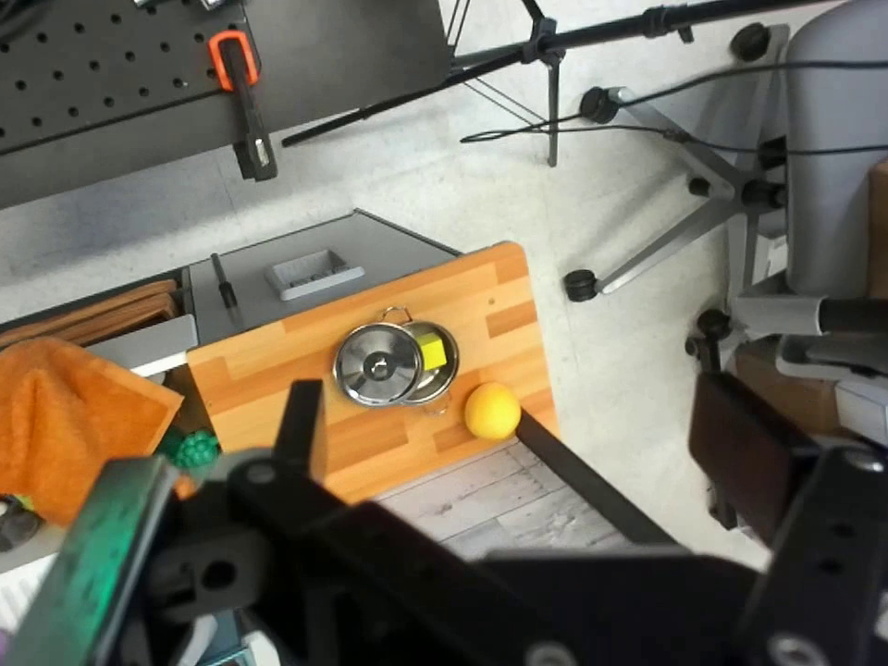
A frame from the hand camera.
Q1. Edge to edge, how wide is the yellow ball at <492, 412>?
A1. 65 millimeters

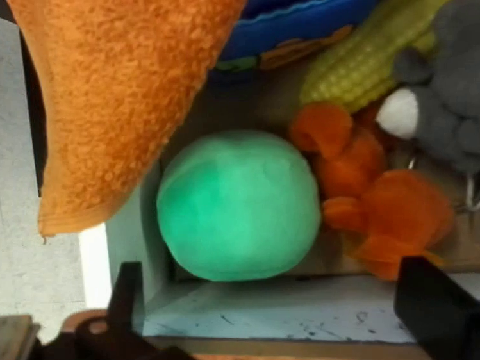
Q2. Edge to edge, how wide is the green plush toy at <239, 205>?
A2. 67 millimeters

